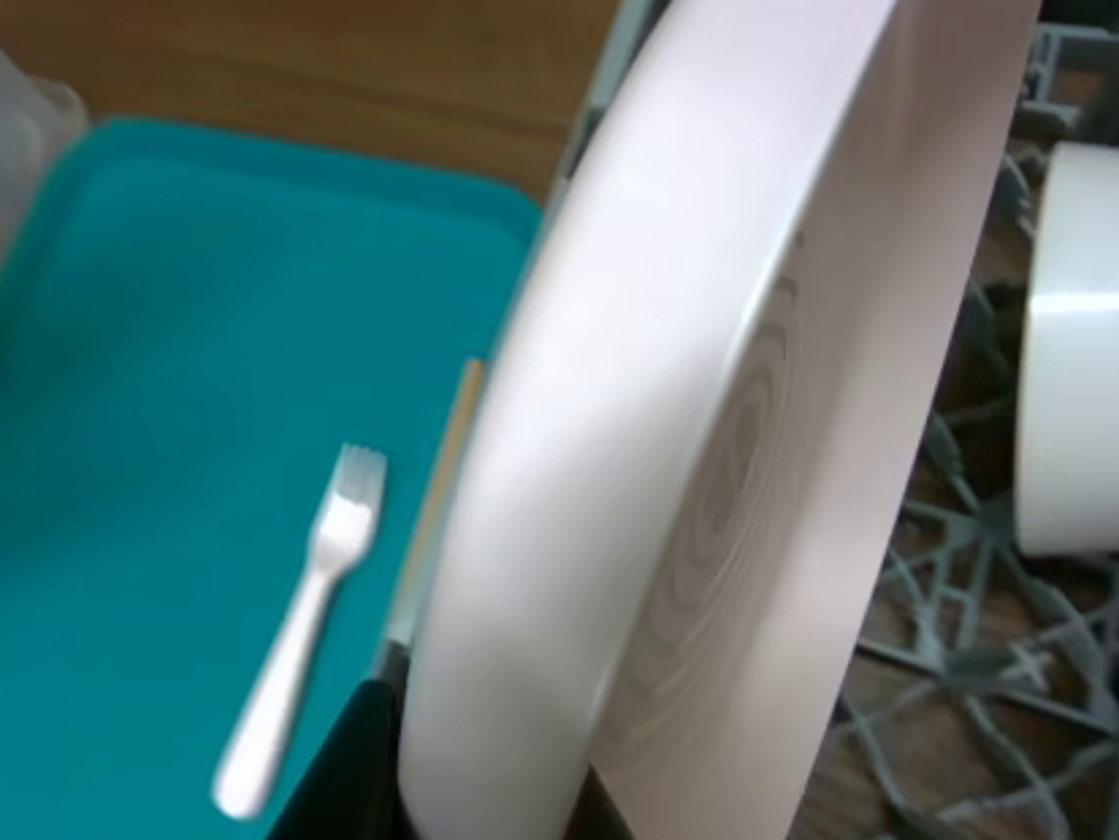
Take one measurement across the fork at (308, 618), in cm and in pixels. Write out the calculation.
Physical size: about 16.1 cm
Edges: (232, 818), (373, 451)
Apparent size = sqrt((373 - 232)^2 + (818 - 451)^2) = 393 px
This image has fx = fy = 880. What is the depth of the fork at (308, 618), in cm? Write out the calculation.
Distance = focal length * physical size / apparent size = 880 * 16.1 / 393 = 36.1 cm
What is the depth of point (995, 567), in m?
0.300
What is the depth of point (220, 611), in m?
0.391
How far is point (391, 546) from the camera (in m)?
0.376
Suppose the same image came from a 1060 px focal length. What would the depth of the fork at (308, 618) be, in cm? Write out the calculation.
Distance = focal length * physical size / apparent size = 1060 * 16.1 / 393 = 43.4 cm
